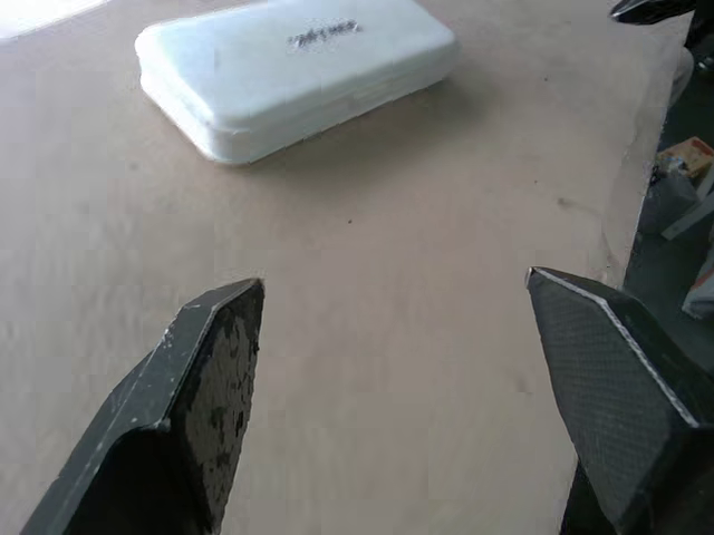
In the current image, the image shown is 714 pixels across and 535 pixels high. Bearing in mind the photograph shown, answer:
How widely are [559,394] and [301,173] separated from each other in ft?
0.535

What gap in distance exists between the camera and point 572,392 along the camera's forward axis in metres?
0.083

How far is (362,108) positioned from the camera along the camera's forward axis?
257mm

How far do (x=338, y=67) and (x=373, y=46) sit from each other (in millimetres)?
35

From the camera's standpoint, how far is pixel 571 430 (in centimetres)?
8.4

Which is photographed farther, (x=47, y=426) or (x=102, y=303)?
(x=102, y=303)

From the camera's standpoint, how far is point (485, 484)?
0.156m

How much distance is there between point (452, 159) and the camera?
254mm

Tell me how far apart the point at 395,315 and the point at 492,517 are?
0.081m

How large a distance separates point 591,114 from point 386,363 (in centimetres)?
26.7

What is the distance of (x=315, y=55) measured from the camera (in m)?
0.241

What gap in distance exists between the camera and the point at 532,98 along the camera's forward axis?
1.031ft

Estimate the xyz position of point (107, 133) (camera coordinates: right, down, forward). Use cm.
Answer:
(-11.5, -6.2, 20.0)

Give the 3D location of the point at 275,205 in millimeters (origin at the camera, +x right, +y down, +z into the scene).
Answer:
(-38, -29, 202)

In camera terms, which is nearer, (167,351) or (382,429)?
(167,351)

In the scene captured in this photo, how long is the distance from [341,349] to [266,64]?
15.5cm

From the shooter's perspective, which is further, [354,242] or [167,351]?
[354,242]

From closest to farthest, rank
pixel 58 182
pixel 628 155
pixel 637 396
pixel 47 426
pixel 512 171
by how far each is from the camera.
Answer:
pixel 637 396
pixel 47 426
pixel 58 182
pixel 512 171
pixel 628 155

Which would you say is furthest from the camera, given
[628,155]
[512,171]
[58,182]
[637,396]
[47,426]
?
[628,155]

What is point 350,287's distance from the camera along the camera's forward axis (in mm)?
188

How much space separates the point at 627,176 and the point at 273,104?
9.20 inches

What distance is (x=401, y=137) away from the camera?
0.253 metres

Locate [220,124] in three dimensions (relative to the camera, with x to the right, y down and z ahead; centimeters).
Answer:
(-6.4, -6.7, 20.3)
